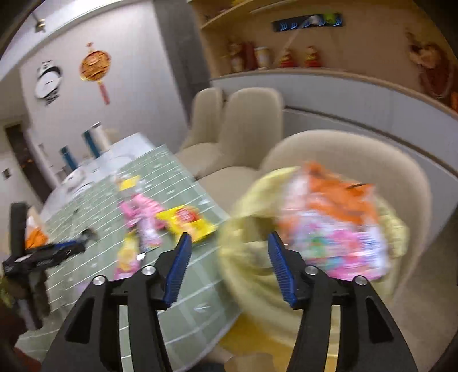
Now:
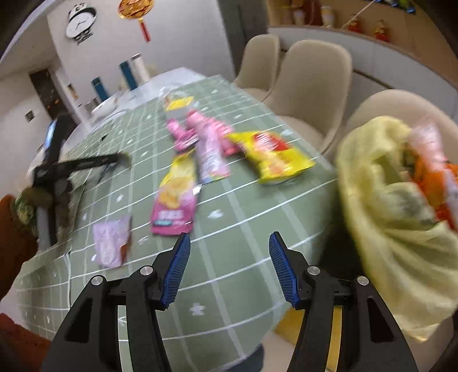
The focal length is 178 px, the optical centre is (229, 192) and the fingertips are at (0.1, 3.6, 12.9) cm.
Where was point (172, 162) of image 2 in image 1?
[125, 237]
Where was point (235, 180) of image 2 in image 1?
[164, 248]
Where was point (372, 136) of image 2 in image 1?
[244, 202]
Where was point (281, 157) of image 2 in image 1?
[193, 227]
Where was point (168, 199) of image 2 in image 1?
[122, 266]
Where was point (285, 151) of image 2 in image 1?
[196, 222]
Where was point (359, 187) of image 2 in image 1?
[228, 247]
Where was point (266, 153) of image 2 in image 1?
[182, 225]
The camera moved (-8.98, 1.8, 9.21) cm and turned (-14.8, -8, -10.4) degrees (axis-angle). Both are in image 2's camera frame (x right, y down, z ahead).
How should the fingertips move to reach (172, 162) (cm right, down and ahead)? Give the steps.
Same point in image 1: (125, 237)
Lens distortion: too large to triangulate
Estimated depth ~ 26.2 cm
Right of the camera ~ -8.8 cm
Down from the camera ~ -4.6 cm
Offset = (right, down, depth) - fingertips = (-8.8, -4.6, 26.2) - (0.1, 3.6, 12.9) = (-8.9, -8.2, 13.3) cm
If I closed now, would that point be between the fingertips? no
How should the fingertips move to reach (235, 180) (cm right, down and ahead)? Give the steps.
Same point in image 1: (164, 248)
Lens distortion: too large to triangulate
Estimated depth ~ 23.0 cm
Right of the camera = (x - centre x) * depth / focal length = (235 - 229) * 23.0 / 178 = 0.8 cm
Down from the camera = (y - centre y) * depth / focal length = (180 - 192) * 23.0 / 178 = -1.6 cm
Offset = (right, down, depth) - fingertips = (0.8, -1.6, 23.0) - (0.1, 3.6, 12.9) = (0.7, -5.2, 10.1) cm
If I closed now, would that point be between the fingertips? no
